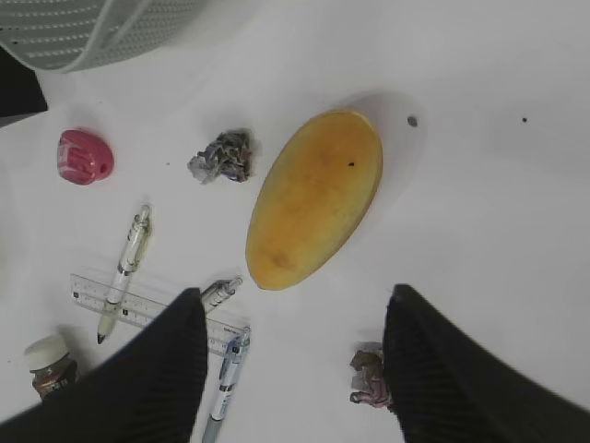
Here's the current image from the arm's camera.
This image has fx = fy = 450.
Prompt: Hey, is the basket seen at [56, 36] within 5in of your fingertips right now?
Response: Nope

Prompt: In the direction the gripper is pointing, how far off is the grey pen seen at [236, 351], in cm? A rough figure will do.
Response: 17

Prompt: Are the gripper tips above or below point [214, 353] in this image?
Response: Above

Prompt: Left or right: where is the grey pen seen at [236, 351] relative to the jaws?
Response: left

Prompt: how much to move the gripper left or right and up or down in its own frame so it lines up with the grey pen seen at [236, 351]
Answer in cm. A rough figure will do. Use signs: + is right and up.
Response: [-4, -18]

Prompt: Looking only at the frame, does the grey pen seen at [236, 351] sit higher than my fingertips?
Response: Nope

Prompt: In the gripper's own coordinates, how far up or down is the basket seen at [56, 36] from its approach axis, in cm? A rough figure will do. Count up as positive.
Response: 5

